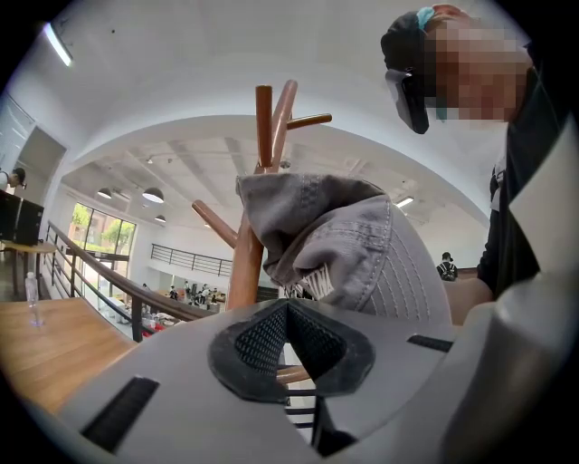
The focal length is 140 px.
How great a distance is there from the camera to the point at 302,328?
8.1 centimetres

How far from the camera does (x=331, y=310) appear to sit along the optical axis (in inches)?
3.25

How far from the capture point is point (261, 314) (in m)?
0.08

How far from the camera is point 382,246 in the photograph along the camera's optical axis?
0.09m

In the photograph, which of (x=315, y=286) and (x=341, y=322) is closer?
(x=341, y=322)

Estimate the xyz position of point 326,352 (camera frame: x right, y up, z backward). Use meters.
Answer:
(0.021, -0.069, -0.061)

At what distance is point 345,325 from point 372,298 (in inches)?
1.32

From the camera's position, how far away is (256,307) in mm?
88

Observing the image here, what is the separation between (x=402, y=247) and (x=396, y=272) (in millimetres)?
18

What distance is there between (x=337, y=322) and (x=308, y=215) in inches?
3.11

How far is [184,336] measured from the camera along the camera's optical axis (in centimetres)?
4.9

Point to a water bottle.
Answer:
[33, 300]

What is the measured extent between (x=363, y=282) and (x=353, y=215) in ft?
0.16

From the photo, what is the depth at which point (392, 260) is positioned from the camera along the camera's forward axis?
3.28 inches

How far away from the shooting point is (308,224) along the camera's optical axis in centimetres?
11.3

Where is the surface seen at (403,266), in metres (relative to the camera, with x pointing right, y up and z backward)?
(0.082, -0.025, -0.080)

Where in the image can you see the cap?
[335,236]

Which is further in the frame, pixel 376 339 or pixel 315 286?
pixel 315 286

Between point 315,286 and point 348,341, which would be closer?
point 348,341
